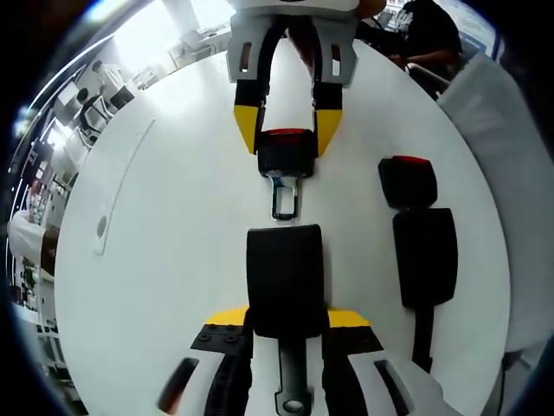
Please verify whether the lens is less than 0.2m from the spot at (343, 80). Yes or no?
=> yes
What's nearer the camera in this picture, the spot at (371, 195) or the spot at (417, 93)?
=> the spot at (371, 195)
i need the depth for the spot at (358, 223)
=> 0.143m
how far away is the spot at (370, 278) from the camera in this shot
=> 0.126m
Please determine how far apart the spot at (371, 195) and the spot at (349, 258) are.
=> 0.060m
